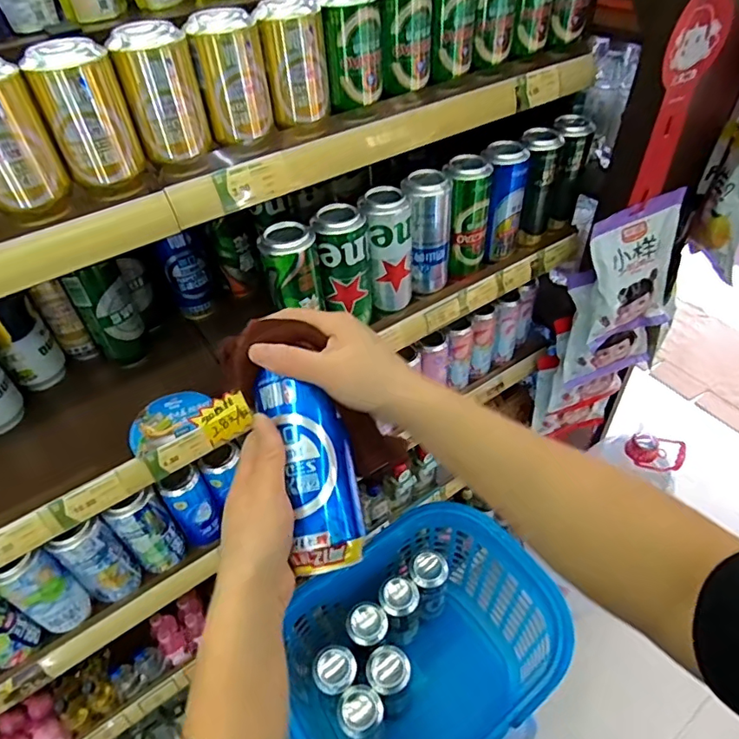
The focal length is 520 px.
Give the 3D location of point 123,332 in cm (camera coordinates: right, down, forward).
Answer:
(-30.5, -4.6, 65.0)

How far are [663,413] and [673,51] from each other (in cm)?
149.5

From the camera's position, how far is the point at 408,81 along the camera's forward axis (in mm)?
574

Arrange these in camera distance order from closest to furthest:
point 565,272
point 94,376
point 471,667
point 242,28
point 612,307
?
point 242,28
point 94,376
point 612,307
point 471,667
point 565,272

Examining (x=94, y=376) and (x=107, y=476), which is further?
(x=94, y=376)

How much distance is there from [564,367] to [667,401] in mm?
1193

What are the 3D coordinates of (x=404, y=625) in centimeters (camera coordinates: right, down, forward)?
(5.7, 41.3, 84.4)

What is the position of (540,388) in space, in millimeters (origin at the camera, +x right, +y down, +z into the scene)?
(339, 37, 1037)

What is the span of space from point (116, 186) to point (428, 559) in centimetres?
70.9

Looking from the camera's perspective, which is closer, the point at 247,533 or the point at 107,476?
the point at 247,533

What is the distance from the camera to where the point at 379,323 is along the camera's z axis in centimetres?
72.4

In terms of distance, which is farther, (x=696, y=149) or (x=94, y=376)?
(x=696, y=149)

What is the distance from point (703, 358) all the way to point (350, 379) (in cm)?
207.6

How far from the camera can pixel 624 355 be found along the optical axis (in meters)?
0.942

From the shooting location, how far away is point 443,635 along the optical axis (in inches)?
37.14

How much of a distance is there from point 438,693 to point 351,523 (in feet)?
2.256

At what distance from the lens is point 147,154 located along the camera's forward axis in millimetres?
481

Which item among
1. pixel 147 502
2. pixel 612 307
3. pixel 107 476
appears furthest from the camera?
pixel 612 307

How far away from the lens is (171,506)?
0.689m

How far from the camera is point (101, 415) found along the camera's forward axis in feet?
2.401

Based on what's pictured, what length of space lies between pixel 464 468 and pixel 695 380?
76.70 inches

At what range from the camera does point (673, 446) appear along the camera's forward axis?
129.8cm

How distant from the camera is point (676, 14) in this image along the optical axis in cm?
60.2
